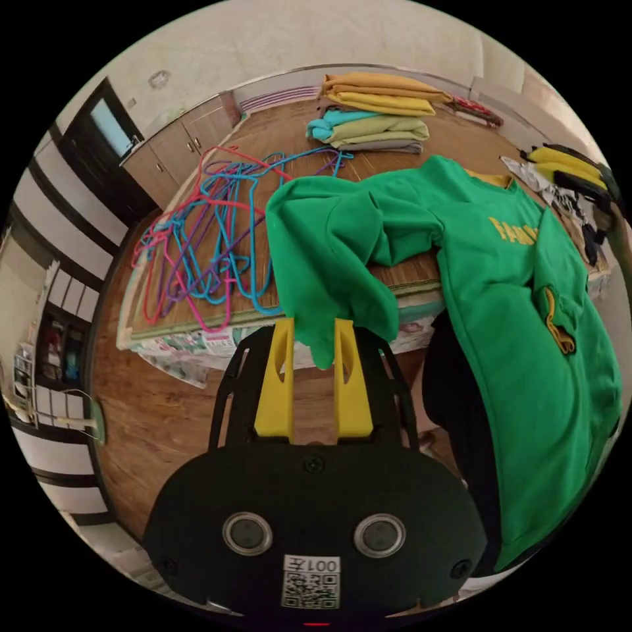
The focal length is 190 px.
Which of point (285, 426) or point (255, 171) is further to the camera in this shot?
point (255, 171)

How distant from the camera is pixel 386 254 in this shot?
0.654 feet

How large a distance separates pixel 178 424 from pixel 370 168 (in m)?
1.352

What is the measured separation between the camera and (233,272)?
0.244 metres

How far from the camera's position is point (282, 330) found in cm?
10.6

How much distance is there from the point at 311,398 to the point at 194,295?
611 mm

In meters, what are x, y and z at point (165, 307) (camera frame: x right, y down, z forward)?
(-0.263, -0.022, 0.252)

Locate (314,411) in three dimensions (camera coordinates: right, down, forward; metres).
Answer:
(-0.021, 0.361, 0.693)

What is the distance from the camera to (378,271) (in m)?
0.218

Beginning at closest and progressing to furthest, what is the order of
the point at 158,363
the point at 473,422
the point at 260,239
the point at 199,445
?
the point at 473,422 → the point at 260,239 → the point at 158,363 → the point at 199,445

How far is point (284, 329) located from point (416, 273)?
18.5 centimetres

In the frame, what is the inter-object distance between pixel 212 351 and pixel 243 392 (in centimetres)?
21.6

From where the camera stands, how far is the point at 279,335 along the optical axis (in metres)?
0.103

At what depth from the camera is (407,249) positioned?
0.668ft

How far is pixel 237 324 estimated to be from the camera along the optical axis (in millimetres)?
227

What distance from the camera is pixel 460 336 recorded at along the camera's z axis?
17.1 cm

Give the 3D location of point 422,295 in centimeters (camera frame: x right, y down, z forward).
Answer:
(12.4, -3.1, 20.4)

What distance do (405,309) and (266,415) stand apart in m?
0.198

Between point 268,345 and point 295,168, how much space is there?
0.439m

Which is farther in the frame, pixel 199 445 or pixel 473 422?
pixel 199 445

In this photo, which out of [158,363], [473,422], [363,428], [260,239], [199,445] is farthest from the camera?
[199,445]

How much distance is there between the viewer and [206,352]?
263mm

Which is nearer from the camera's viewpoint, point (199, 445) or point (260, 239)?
point (260, 239)
